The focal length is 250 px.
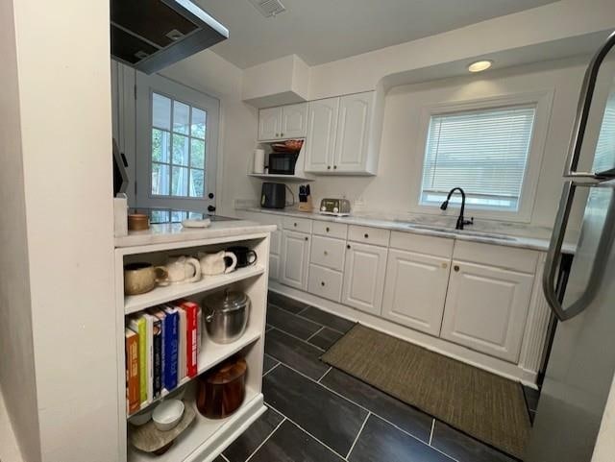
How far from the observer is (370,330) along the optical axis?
2.19 meters

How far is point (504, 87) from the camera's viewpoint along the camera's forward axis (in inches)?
83.7

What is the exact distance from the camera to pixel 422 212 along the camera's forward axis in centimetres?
251

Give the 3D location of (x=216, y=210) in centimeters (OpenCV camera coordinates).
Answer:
(-107, -24, 300)

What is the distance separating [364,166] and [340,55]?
3.61ft

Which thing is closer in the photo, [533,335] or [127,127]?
[533,335]

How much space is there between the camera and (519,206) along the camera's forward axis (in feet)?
6.98

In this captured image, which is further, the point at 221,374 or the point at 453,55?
the point at 453,55

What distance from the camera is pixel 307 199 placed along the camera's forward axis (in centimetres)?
307

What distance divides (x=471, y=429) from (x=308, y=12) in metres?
2.85

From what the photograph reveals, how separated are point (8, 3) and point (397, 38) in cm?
242

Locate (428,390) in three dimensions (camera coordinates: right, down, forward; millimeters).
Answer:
(731, 966, 1539)

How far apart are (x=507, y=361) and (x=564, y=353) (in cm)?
116

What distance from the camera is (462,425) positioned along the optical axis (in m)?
1.31

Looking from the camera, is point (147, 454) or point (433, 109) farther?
point (433, 109)

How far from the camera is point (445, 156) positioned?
242 cm

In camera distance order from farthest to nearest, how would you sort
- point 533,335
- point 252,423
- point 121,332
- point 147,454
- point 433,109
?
point 433,109 > point 533,335 > point 252,423 > point 147,454 > point 121,332

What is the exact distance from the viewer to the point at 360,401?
4.68 feet

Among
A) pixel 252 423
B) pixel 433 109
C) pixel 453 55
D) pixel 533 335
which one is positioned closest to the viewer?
pixel 252 423

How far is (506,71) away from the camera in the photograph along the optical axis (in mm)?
2102

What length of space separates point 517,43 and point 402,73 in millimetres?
800

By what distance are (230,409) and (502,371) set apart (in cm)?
181

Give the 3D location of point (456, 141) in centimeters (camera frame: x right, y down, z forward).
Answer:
(139, -83, 237)
